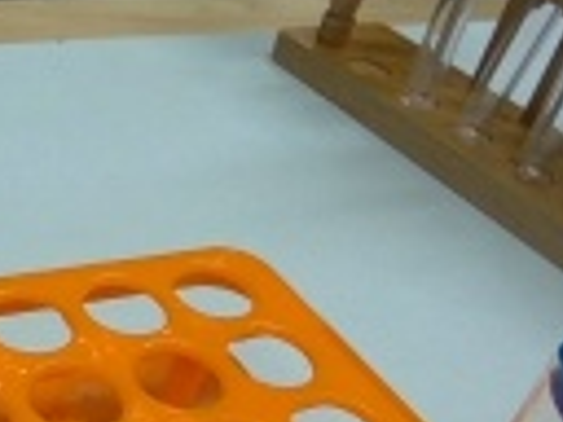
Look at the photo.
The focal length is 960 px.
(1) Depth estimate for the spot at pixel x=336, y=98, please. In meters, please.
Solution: about 0.445 meters
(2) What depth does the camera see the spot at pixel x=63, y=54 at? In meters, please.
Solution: about 0.420 meters
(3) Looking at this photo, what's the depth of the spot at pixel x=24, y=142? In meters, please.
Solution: about 0.344 meters
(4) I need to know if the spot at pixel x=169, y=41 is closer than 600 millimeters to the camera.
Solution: yes
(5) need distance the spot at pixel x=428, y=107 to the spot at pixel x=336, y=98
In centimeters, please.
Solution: about 3.9 centimeters
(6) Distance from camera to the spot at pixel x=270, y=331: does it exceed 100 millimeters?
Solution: yes
